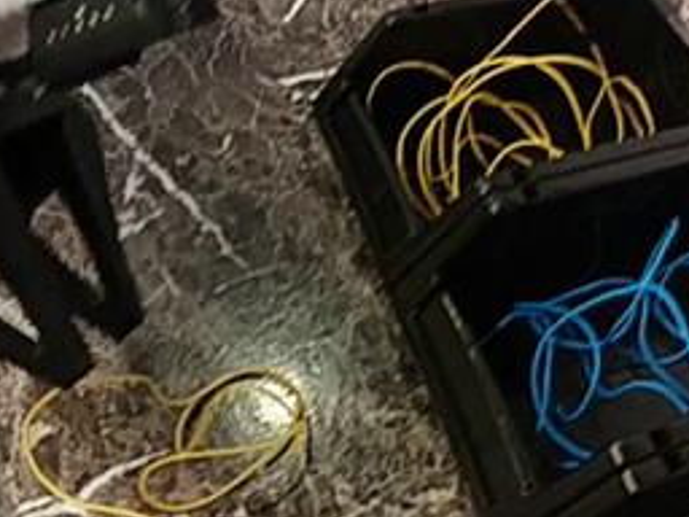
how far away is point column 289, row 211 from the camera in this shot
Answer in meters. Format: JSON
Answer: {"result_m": 0.456}
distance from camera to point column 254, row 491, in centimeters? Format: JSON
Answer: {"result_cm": 36.7}
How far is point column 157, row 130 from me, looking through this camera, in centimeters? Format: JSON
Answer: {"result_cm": 49.3}
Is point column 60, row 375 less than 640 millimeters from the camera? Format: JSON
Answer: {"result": true}
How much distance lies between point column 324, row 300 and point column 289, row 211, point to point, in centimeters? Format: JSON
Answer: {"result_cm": 5.7}
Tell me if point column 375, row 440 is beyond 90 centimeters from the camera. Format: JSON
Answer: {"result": false}
